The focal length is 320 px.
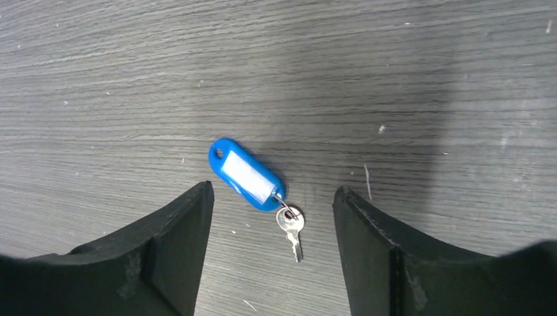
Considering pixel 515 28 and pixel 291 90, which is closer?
pixel 515 28

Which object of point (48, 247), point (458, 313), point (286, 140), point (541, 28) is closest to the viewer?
point (458, 313)

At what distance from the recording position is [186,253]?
11.0 centimetres

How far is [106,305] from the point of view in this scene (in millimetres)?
60

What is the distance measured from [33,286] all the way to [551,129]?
0.149 meters

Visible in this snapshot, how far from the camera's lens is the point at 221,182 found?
179 mm

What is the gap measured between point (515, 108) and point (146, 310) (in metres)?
0.134

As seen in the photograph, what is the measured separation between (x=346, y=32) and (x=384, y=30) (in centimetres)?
1.5

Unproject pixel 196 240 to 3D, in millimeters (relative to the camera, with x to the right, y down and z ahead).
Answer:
(-32, 32, 124)

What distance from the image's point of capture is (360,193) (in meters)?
0.147

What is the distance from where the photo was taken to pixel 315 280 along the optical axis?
172 mm

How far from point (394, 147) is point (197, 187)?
0.086 m

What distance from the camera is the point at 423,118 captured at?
0.416 ft

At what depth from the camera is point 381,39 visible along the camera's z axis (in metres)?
0.125

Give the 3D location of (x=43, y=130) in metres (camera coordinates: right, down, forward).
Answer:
(-0.176, -0.020, 0.237)

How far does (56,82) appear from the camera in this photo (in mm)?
214

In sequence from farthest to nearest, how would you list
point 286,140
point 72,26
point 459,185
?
1. point 72,26
2. point 286,140
3. point 459,185

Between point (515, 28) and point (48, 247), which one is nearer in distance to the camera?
point (515, 28)

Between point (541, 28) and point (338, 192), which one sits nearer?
point (541, 28)

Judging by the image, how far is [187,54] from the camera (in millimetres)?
164

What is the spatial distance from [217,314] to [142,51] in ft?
0.563

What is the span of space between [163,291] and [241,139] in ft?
0.298

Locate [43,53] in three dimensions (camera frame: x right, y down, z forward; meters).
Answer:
(-0.158, -0.070, 0.211)
